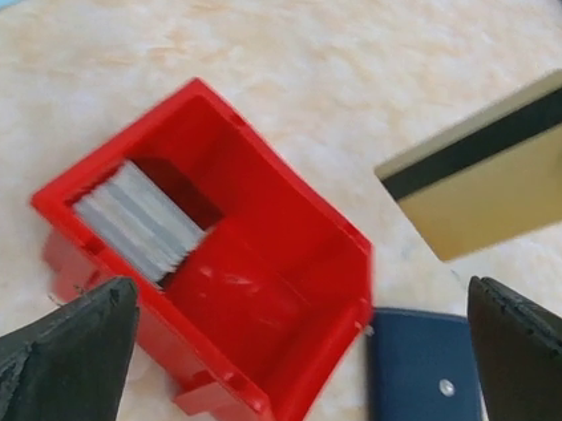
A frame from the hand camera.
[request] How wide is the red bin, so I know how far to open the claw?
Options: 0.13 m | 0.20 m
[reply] 0.13 m
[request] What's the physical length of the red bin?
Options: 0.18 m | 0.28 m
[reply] 0.18 m
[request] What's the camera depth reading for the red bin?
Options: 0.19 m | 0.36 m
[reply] 0.36 m
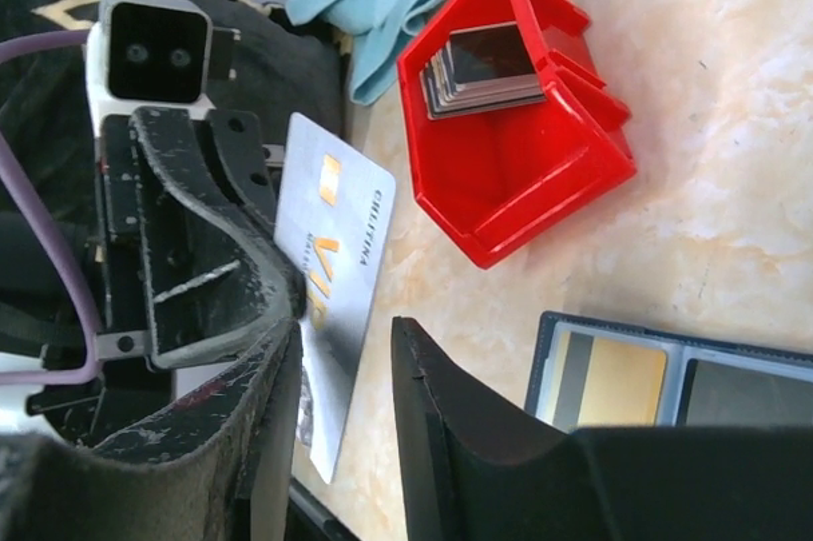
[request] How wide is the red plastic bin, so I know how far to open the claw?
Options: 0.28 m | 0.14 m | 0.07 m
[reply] 0.14 m
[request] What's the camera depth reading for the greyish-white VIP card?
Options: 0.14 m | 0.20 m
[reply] 0.14 m
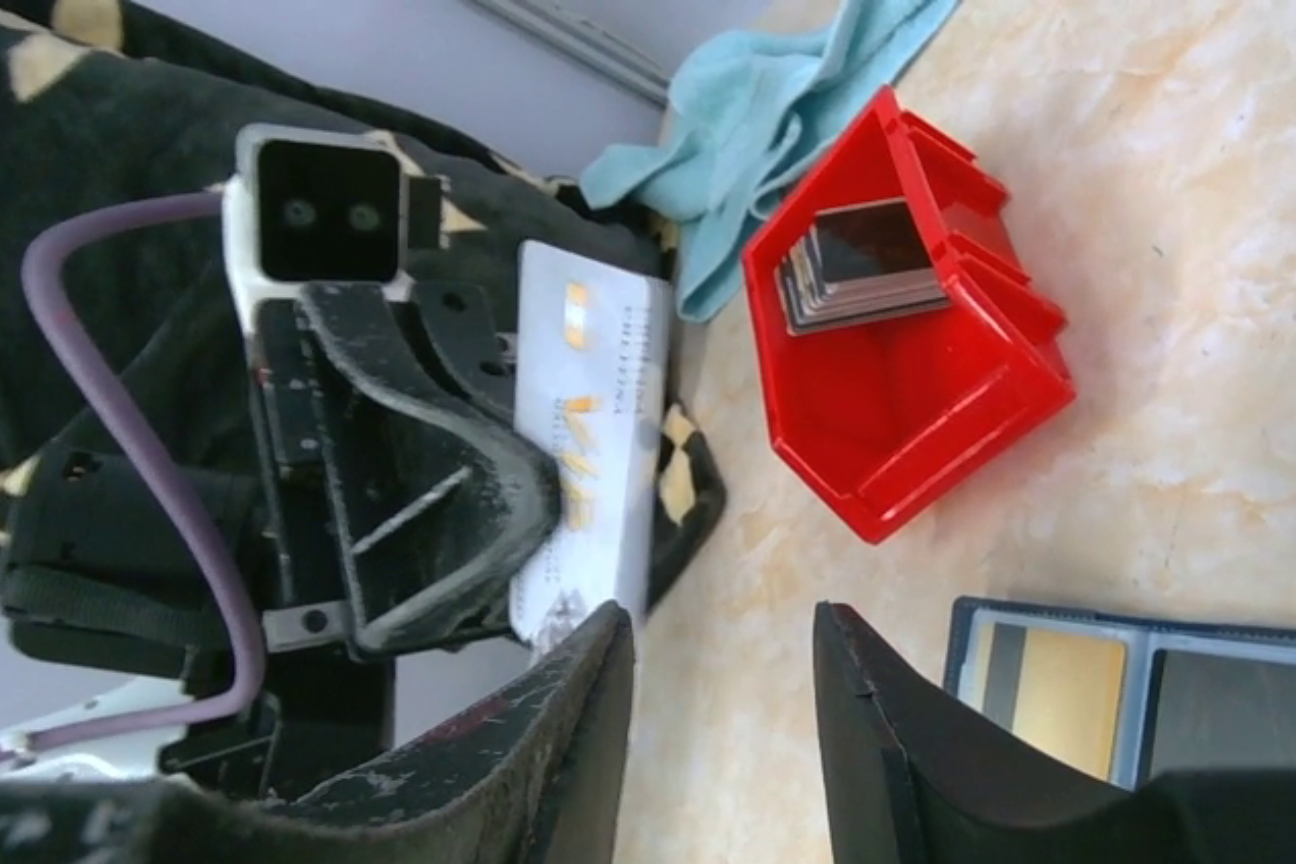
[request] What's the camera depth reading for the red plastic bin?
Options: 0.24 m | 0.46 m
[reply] 0.46 m
